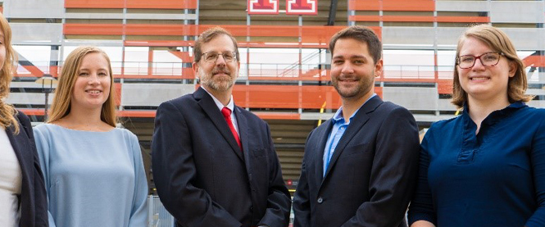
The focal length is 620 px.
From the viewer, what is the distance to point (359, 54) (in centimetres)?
308

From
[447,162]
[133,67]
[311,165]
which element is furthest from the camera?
[133,67]

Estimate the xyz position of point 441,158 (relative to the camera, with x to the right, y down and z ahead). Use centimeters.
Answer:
(72, 19, 270)

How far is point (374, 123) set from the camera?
9.84 feet

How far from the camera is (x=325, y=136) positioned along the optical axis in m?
3.20

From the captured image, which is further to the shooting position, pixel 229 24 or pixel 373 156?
pixel 229 24

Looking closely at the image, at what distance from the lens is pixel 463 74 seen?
2.77 m

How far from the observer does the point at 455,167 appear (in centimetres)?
261

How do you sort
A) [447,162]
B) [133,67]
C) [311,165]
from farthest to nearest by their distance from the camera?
[133,67] > [311,165] > [447,162]

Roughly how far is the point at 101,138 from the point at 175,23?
19.6 m

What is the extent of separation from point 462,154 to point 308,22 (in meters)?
22.3

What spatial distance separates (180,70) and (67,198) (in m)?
18.1

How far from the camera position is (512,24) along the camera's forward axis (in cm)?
2182

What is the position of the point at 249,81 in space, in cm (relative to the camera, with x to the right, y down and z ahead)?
(-78, -108, 2107)

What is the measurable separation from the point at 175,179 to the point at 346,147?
831 millimetres

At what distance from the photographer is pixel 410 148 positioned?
115 inches

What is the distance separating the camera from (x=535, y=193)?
251 centimetres

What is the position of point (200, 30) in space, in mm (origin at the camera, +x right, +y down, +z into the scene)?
(-2489, -2853, 21391)

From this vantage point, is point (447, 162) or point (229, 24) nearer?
point (447, 162)

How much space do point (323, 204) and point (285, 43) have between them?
1838 centimetres

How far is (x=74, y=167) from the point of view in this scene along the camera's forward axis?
3006 millimetres

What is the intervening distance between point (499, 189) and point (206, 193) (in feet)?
4.25

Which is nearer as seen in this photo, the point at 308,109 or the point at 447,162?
the point at 447,162
